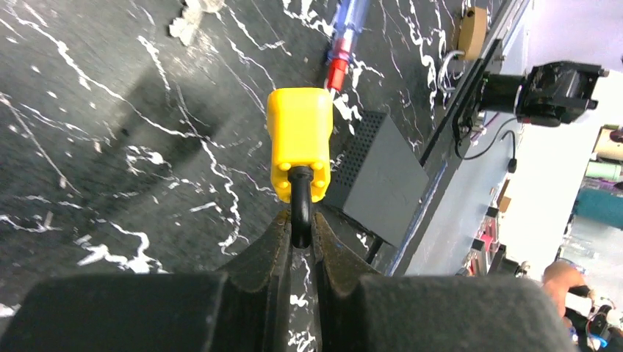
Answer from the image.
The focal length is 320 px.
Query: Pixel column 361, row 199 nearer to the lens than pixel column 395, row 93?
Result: yes
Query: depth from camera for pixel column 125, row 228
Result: ~16.8 centimeters
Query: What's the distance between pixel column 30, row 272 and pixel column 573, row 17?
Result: ~90.9 centimeters
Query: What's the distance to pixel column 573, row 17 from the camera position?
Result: ~63.6 centimeters
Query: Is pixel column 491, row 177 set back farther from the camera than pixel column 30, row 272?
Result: yes
